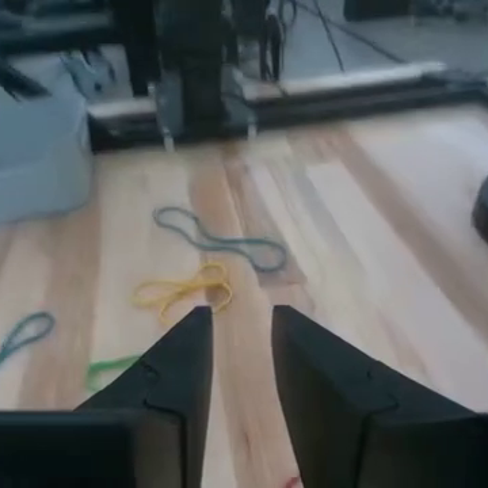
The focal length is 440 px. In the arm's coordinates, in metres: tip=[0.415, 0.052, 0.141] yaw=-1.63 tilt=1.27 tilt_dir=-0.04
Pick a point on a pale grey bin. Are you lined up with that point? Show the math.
Pale grey bin: at (31, 178)
Spot straight below the gripper: below the image
Offset right in the image ≈ -0.184 m
Offset up in the image ≈ 0.298 m
Image right, in the arm's axes = (cos(yaw), sin(yaw)) = (cos(-1.63), sin(-1.63)) = (-0.059, -0.998)
Image up, in the arm's axes = (-sin(yaw), cos(yaw)) = (0.998, -0.059)
Move = offset right × image right + offset up × image up = -0.184 × (-0.059, -0.998) + 0.298 × (0.998, -0.059) = (0.308, 0.166) m
Goal = tip + move = (0.415, 0.052) + (0.308, 0.166) = (0.723, 0.218) m
Distance to move = √(0.308² + 0.166²) = 0.350 m
Lined up (within 0.02 m)? 0.350 ≥ 0.02, so no
